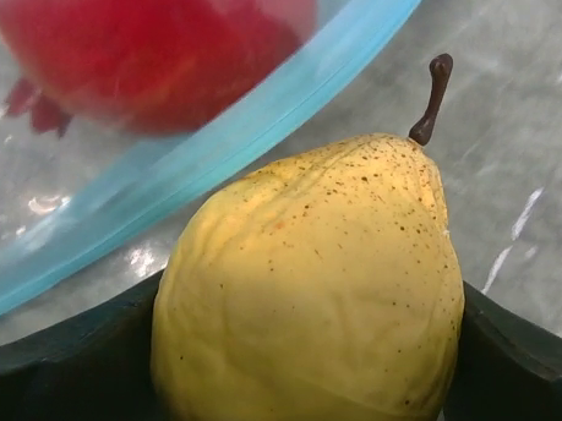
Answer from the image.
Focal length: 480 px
I want to know how far the speckled yellow plastic pear at (x=309, y=282) is from the spot at (x=82, y=402).
0.044 m
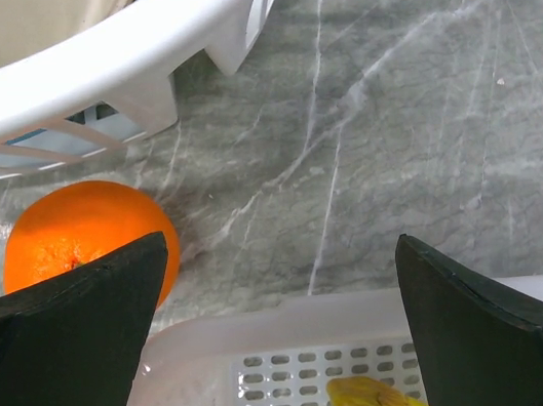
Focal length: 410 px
I want to know how far the smooth orange at (x=81, y=234) is from the perforated white tray at (x=225, y=333).
0.076 m
